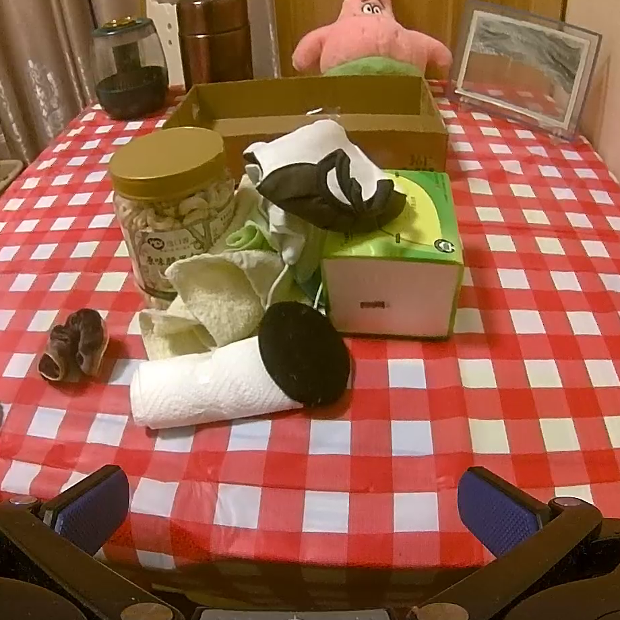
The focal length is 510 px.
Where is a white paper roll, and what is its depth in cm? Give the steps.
Pixel: (226, 383)
Opposite edges: (131, 401), (268, 374)
Span in the image = sqrt((268 - 131)**2 + (401 - 374)**2) = 140 px
True span ~ 9.7 cm
Depth = focal length * true span / span in the image = 510 * 9.7 / 140 = 35.3 cm
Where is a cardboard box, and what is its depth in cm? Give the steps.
Pixel: (390, 280)
Opposite edges: (323, 254), (461, 254)
Span in the image = 461 - 323 = 138 px
True span ~ 9.4 cm
Depth = focal length * true span / span in the image = 510 * 9.4 / 138 = 34.7 cm
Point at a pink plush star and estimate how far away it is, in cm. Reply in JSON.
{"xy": [364, 30], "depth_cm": 61.1}
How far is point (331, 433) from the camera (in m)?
0.332
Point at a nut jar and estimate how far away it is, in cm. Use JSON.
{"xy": [173, 186], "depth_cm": 33.7}
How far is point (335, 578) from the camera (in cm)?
27.8
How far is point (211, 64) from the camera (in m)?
0.665
